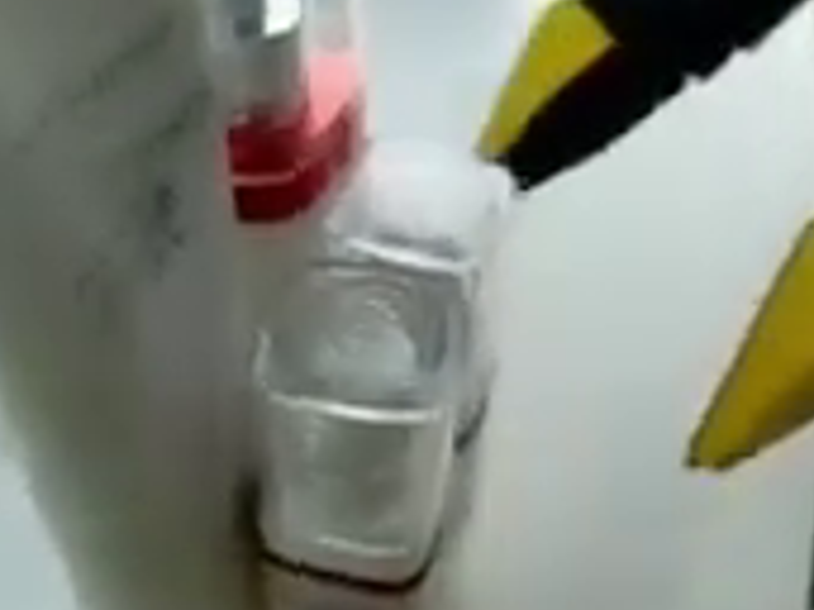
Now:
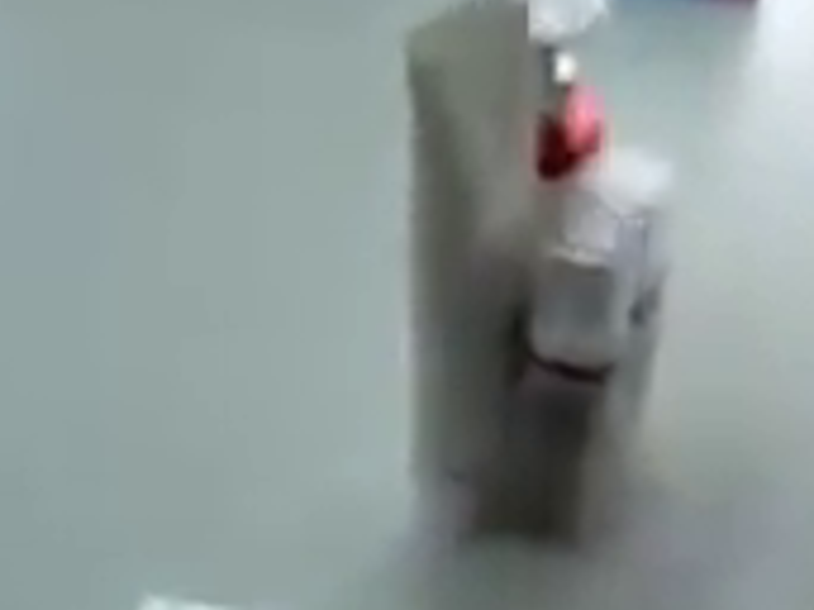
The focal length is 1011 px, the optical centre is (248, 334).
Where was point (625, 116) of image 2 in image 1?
[389, 72]
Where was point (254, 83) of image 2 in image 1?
out of view
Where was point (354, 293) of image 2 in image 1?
hidden
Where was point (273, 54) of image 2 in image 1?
out of view
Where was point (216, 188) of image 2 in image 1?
out of view
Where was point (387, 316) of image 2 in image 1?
hidden
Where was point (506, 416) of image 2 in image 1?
out of view
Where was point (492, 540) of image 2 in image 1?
out of view
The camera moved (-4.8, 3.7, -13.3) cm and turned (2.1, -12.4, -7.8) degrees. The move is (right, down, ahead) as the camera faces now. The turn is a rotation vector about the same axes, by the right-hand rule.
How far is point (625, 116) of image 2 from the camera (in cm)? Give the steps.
In image 1: (389, 72)
Lens distortion: too large to triangulate
Depth by eye ~ 53.0 cm
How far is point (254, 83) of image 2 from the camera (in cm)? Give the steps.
In image 1: out of view, so can't triangulate
Depth by eye ~ 60.3 cm
